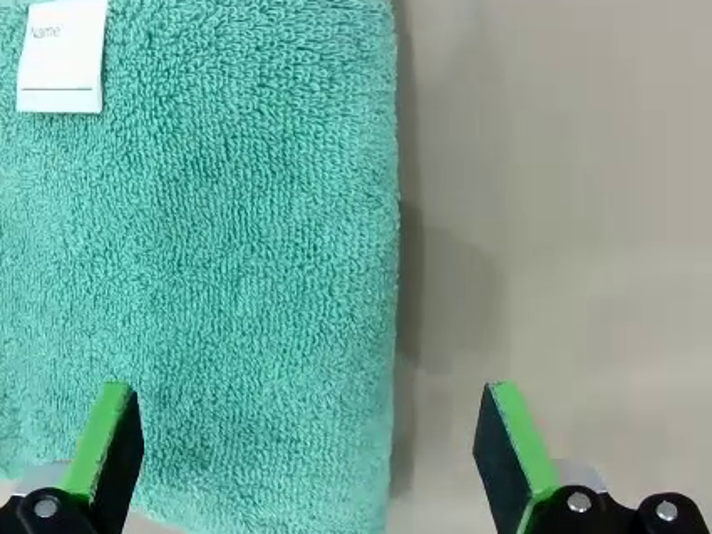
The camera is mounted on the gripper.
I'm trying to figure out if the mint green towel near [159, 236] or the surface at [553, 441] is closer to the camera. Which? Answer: the mint green towel near [159, 236]
